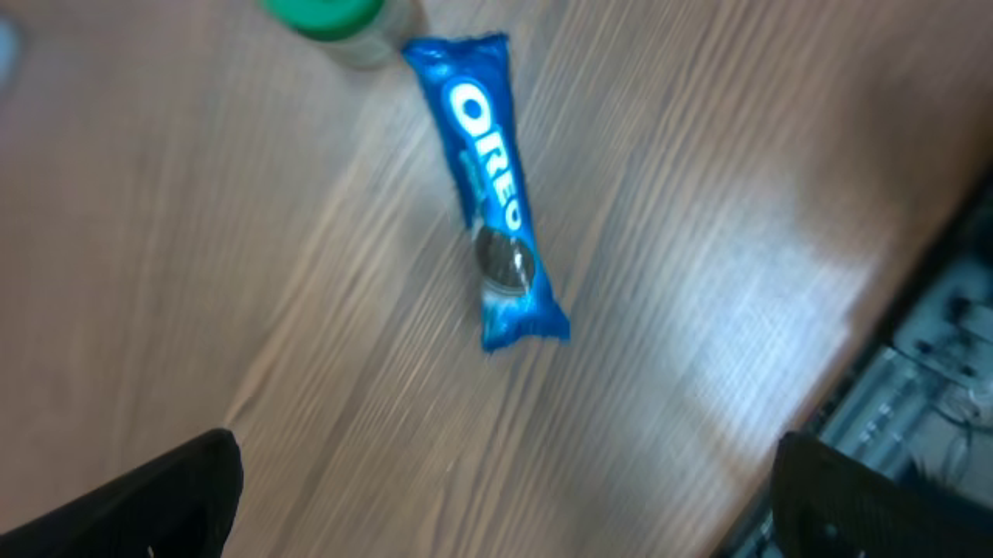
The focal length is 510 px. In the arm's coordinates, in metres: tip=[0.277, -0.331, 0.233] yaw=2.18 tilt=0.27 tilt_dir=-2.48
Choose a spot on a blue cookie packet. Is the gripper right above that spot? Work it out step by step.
Blue cookie packet: at (460, 67)
Spot straight below the gripper: (501, 271)
Gap right in the image ≈ -0.024 m
Gap up in the image ≈ 0.114 m
Image right, in the arm's axes = (cos(yaw), sin(yaw)) = (cos(2.18), sin(2.18)) = (-0.572, 0.820)
Image up, in the arm's axes = (-sin(yaw), cos(yaw)) = (-0.820, -0.572)
Move = gap right · image right + gap up · image up = -0.024 · (-0.572, 0.820) + 0.114 · (-0.820, -0.572) = (-0.080, -0.085) m
Goal = tip + move = (0.277, -0.331) + (-0.080, -0.085) = (0.197, -0.416) m
Length of the move = √((-0.080)² + (-0.085)²) = 0.117 m
Lined up (within 0.02 m)? 0.117 ≥ 0.02, so no
